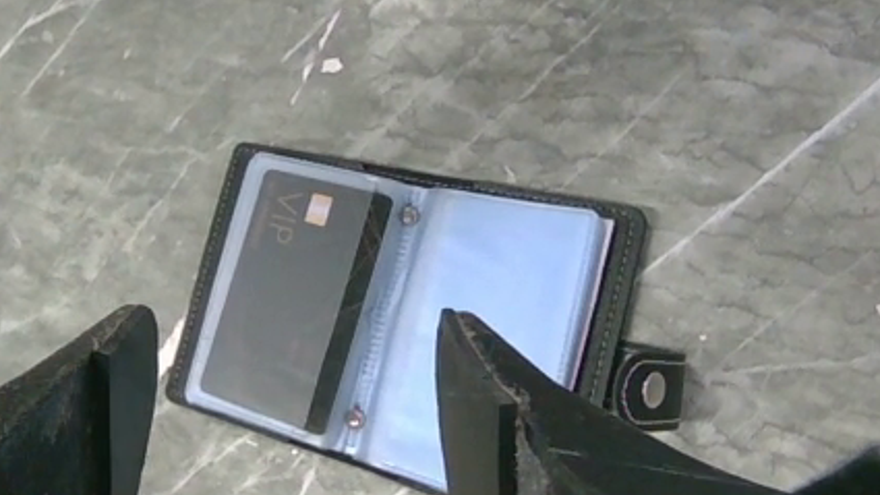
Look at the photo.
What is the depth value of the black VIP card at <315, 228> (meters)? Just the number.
0.324

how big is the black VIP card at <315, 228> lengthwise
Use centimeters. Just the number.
8.6

